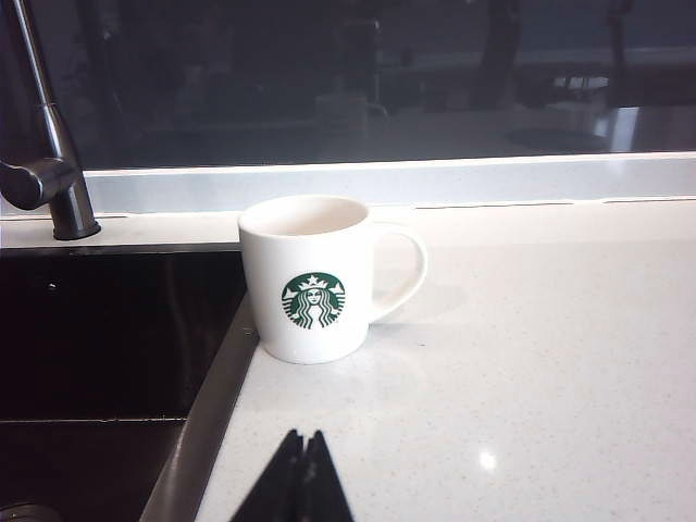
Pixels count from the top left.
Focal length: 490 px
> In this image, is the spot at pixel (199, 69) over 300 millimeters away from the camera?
Yes
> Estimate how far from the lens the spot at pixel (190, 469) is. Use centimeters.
24.3 centimeters
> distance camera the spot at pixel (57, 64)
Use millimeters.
553 millimeters
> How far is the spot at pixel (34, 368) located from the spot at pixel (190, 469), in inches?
10.1 inches
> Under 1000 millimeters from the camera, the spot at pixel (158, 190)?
Yes
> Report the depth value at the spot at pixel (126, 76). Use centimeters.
56.0 centimeters
